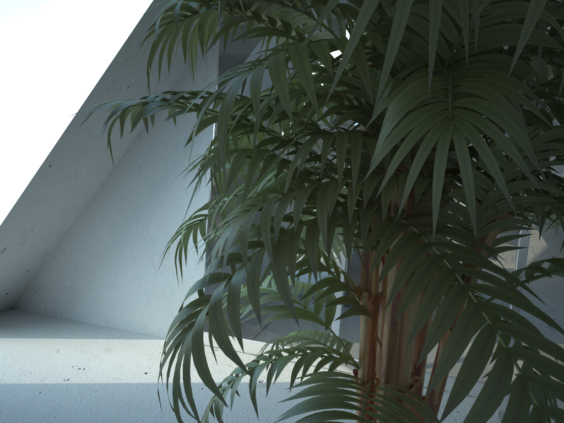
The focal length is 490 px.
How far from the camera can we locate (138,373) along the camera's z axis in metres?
1.81

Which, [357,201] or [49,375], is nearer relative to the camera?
[357,201]

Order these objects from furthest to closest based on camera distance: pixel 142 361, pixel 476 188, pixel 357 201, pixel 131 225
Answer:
pixel 131 225, pixel 142 361, pixel 357 201, pixel 476 188

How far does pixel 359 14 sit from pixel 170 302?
200cm

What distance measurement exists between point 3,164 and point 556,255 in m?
2.39

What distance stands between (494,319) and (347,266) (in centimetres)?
138

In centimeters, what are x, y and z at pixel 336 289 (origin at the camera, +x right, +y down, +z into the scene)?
(8, 11, 69)

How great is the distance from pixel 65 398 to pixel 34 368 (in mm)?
282

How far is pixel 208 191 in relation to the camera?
207 centimetres

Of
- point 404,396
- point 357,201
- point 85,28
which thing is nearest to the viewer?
point 404,396

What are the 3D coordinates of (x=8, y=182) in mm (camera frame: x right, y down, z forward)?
(-1012, -107, 1807)

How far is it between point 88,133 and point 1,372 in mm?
913

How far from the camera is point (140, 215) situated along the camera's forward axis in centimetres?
217

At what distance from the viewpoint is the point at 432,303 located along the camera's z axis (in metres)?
0.47

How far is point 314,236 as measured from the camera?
0.55 m

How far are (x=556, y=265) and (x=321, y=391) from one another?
0.31 metres

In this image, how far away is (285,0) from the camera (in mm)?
816

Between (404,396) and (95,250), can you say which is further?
(95,250)

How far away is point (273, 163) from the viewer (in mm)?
581

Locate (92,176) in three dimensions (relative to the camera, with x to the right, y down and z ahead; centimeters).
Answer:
(-81, -15, 209)

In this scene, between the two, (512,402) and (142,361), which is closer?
(512,402)

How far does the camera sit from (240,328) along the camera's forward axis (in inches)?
19.2

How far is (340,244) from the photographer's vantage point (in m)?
1.03
